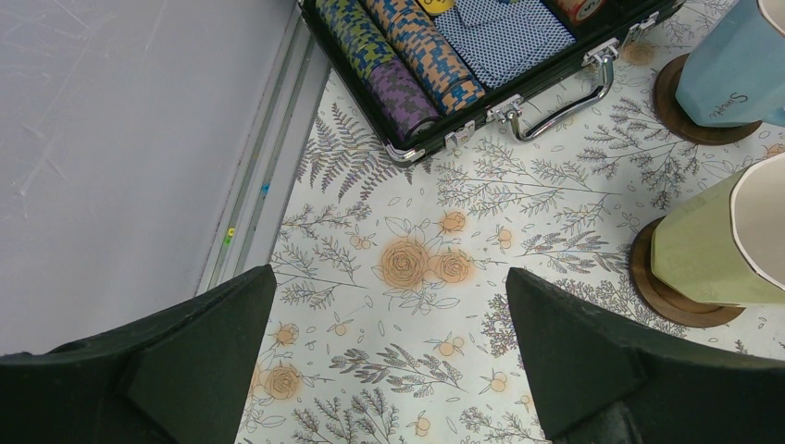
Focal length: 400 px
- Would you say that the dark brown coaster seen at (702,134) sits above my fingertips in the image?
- yes
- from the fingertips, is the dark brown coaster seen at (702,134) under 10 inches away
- no
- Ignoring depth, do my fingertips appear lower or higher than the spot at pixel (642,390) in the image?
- higher
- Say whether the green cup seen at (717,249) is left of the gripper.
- no
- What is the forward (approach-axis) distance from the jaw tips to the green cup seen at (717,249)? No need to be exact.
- 2 inches
